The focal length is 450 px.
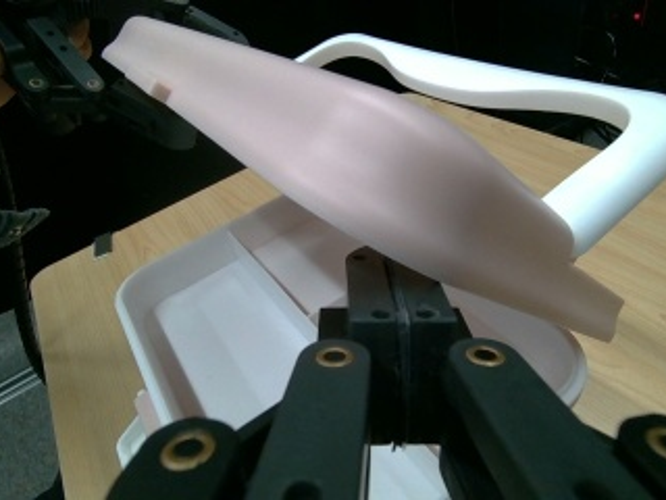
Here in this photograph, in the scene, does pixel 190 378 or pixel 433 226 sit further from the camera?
pixel 190 378

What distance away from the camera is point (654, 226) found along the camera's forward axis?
1.308 ft

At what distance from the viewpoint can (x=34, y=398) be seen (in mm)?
1338

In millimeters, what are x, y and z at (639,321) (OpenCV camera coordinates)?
(230, 54, 329)

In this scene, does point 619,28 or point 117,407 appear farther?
point 619,28

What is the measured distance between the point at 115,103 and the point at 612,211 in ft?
0.71

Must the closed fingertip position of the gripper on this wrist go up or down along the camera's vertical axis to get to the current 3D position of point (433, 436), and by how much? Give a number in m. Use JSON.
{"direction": "down", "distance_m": 0.025}

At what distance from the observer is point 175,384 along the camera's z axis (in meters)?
0.24

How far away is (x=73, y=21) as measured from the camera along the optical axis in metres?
0.24

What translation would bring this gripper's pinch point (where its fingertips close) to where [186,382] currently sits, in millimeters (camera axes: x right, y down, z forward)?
(-90, 61, 128)

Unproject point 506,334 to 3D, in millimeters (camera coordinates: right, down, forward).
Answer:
(83, 40, 213)

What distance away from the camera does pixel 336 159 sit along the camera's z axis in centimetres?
8.5

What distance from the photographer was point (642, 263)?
369 millimetres

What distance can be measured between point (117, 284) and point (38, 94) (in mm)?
337

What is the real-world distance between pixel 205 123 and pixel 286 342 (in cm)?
15.0

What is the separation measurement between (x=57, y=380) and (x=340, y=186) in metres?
0.43

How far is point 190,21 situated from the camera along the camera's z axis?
0.26 meters

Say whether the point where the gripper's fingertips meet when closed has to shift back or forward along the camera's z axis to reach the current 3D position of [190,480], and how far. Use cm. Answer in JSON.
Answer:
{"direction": "back", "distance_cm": 6.3}

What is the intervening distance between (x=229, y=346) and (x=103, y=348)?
0.24m

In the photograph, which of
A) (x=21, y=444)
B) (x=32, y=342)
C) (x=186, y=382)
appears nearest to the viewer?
(x=186, y=382)

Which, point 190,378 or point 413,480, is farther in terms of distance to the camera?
point 190,378

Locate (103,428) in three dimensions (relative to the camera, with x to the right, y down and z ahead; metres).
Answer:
(-0.182, 0.141, 0.361)

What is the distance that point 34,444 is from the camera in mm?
1215

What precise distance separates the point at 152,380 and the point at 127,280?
8.5 cm

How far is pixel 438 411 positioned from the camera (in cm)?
8.1

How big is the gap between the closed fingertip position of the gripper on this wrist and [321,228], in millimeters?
209

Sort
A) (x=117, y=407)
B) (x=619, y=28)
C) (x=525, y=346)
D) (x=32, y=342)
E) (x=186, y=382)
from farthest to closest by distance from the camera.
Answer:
(x=619, y=28) → (x=32, y=342) → (x=117, y=407) → (x=186, y=382) → (x=525, y=346)
